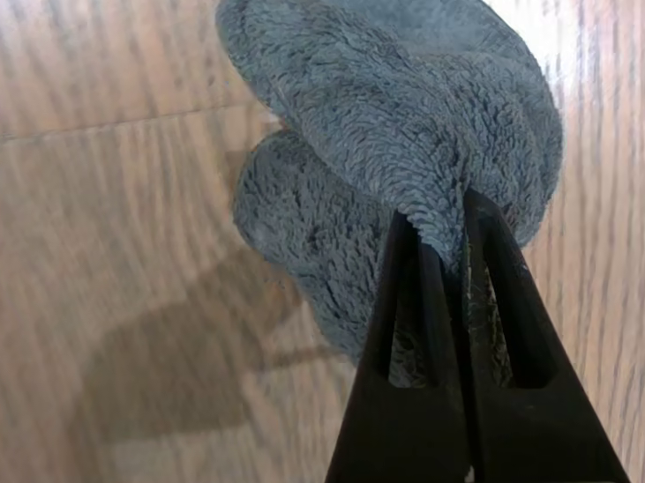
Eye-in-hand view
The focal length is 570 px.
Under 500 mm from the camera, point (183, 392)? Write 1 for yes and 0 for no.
1
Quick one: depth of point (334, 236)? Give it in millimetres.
176 mm
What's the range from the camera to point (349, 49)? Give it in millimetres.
160 mm
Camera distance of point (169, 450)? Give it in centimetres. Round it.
28 cm
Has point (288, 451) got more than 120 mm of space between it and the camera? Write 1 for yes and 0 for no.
1
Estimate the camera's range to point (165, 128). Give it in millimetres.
227 mm
